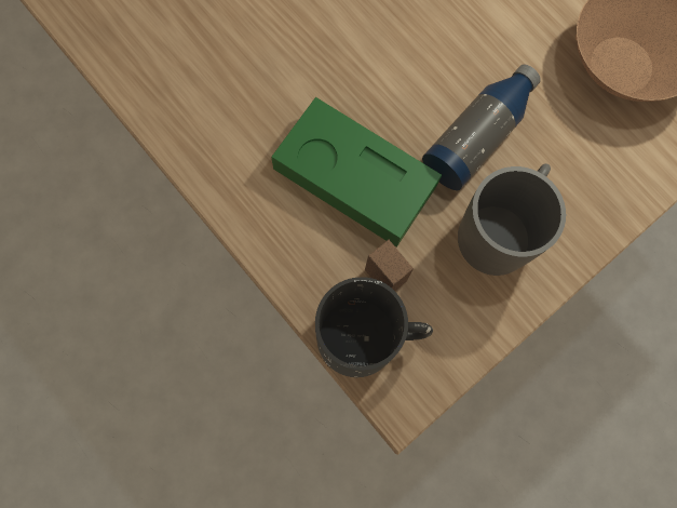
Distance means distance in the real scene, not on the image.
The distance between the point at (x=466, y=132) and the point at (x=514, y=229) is 12 cm.
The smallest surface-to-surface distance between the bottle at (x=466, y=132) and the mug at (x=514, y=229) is 2 cm.
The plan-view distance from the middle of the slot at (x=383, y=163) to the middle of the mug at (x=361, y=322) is 18 cm.
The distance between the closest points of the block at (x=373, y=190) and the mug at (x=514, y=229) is 4 cm.
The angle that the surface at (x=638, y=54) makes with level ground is 0 deg.
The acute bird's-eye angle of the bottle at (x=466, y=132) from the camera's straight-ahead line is 36 deg.
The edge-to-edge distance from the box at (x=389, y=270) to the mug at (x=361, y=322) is 1 cm.
